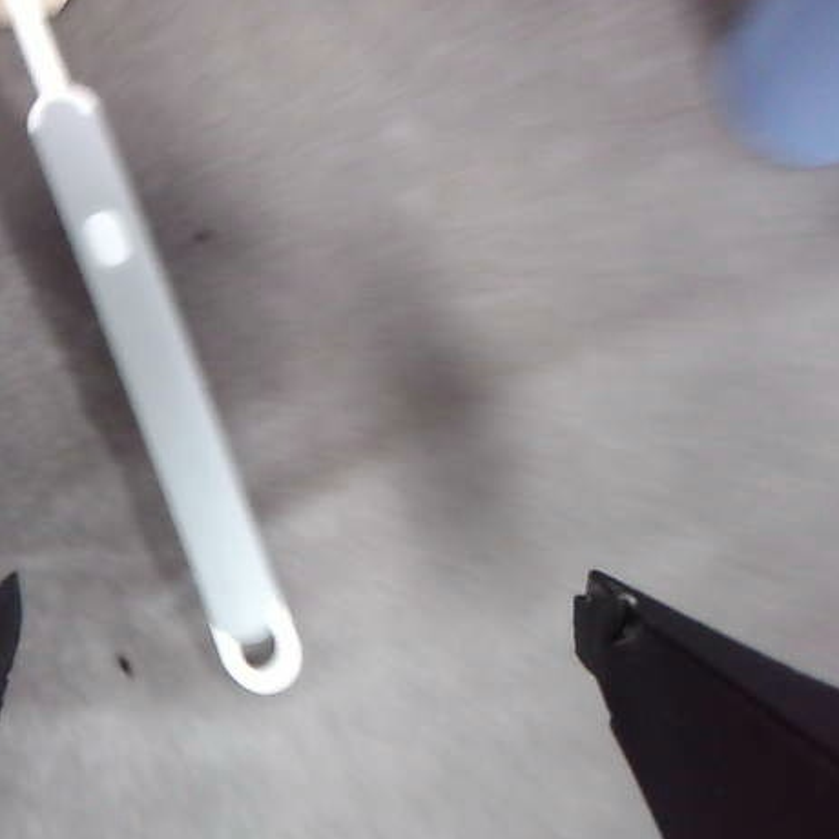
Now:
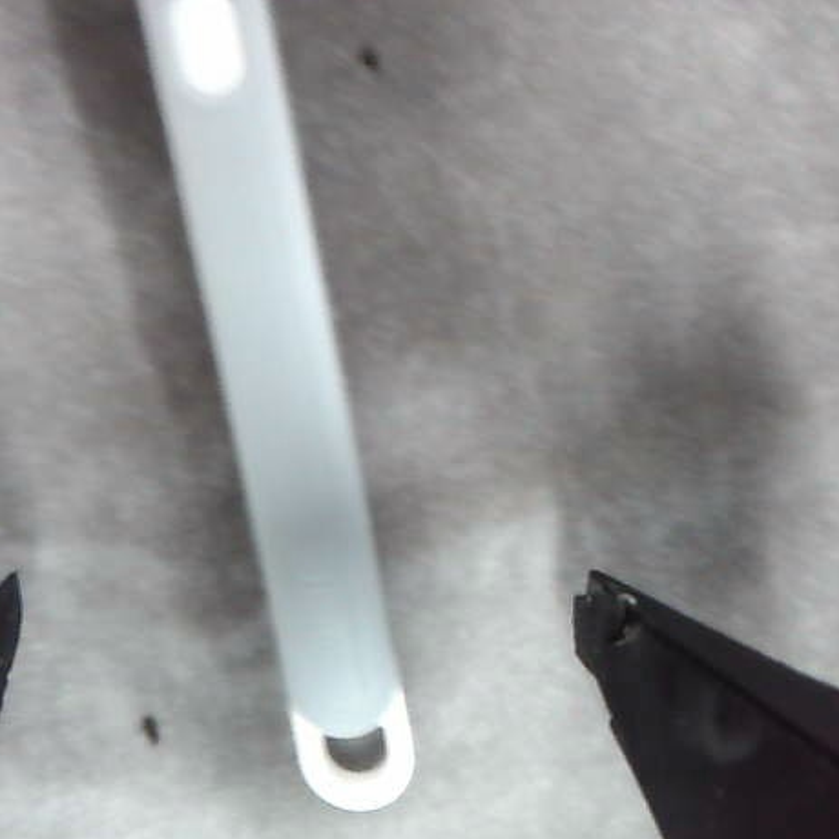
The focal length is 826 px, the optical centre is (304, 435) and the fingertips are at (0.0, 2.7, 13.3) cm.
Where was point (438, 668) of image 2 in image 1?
[307, 594]
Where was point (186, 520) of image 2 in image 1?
[130, 525]
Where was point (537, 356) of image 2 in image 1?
[334, 390]
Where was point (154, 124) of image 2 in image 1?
[81, 288]
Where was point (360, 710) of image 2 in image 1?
[255, 618]
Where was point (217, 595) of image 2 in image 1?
[156, 570]
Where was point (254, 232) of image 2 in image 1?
[150, 339]
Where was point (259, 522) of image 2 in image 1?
[178, 515]
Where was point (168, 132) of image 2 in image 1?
[90, 291]
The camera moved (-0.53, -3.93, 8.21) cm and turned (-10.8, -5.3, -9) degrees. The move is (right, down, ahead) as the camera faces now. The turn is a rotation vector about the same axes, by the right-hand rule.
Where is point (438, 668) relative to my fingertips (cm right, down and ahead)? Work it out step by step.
Match in image 1: (307, 594)
Lens distortion: small
Corrected for the turn = (307, 594) rotated by (10.8, 5.3, 9) degrees = (370, 442)
Disparity in y = 442 - 668 = -226 px
Pixels from centre = 442 - 435 = 7 px
Depth = (focal length · move down - pixels from centre · move ahead) / disparity = (826 · (-3.93) - 7 · 8.21) / (-226) = (-3246.18 - 57.47) / (-226) = -3303.65 / (-226) = 14.6 cm
Right of the camera = (x - centre x) · depth / focal length = (438 - 304) · 14.6 / 826 = 2.4 cm
Down from the camera = (y - centre y) · depth / focal length = (668 - 435) · 14.6 / 826 = 4.1 cm
From the fingertips = (right, down, depth) - fingertips = (2.4, 4.1, 14.6) - (0.0, 2.7, 13.3) = (2.4, 1.4, 1.3) cm
Is that point where the fingertips would close? no
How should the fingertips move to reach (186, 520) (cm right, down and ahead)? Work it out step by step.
Match in image 1: (130, 525)
Lens distortion: small
Corrected for the turn = (130, 525) rotated by (10.8, 5.3, 9) degrees = (209, 347)
Disparity in y = 347 - 520 = -173 px
Pixels from centre = 347 - 435 = -88 px
Depth = (focal length · move down - pixels from centre · move ahead) / disparity = (826 · (-3.93) - (-88) · 8.21) / (-173) = (-3246.18 - (-722.48)) / (-173) = -2523.7 / (-173) = 14.6 cm
Right of the camera = (x - centre x) · depth / focal length = (186 - 304) · 14.6 / 826 = -2.1 cm
Down from the camera = (y - centre y) · depth / focal length = (520 - 435) · 14.6 / 826 = 1.5 cm
From the fingertips = (right, down, depth) - fingertips = (-2.1, 1.5, 14.6) - (0.0, 2.7, 13.3) = (-2.1, -1.2, 1.3) cm
Is that point where the fingertips would close? no
